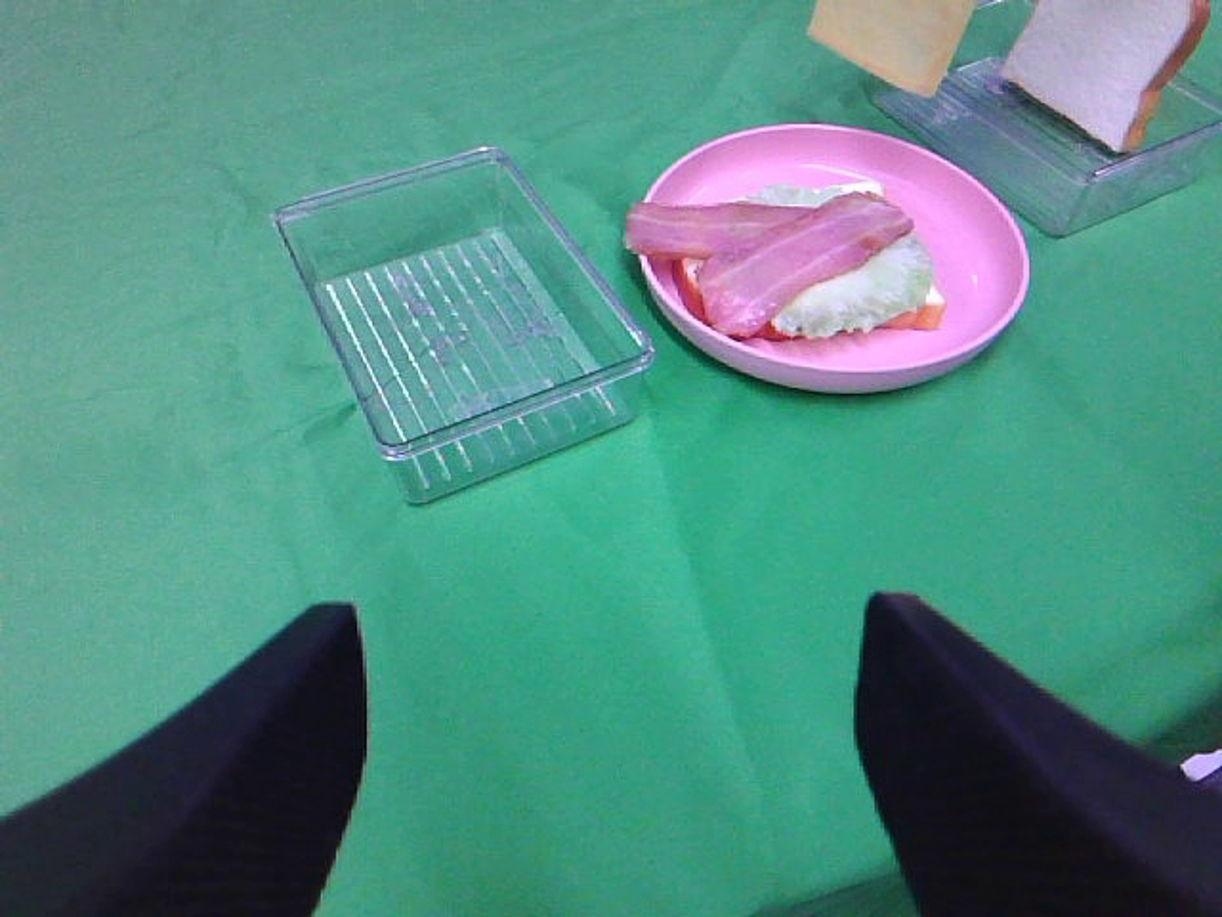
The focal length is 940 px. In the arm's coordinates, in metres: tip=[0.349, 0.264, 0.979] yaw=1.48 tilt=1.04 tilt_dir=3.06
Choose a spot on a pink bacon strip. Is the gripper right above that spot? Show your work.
Pink bacon strip: at (749, 285)
Going straight down, the gripper lands: below the picture
Offset right in the picture ≈ 0.076 m
Offset up in the picture ≈ 0.309 m
Picture right, in the arm's axes = (cos(yaw), sin(yaw)) = (cos(1.48), sin(1.48)) = (0.091, 0.996)
Picture up, in the arm's axes = (-sin(yaw), cos(yaw)) = (-0.996, 0.091)
Move = offset right × picture right + offset up × picture up = 0.076 × (0.091, 0.996) + 0.309 × (-0.996, 0.091) = (-0.301, 0.104) m
New position = tip + move = (0.349, 0.264) + (-0.301, 0.104) = (0.048, 0.368) m
Length of the move = √((-0.301)² + 0.104²) = 0.318 m
Lined up (within 0.02 m)? 0.318 ≥ 0.02, so no
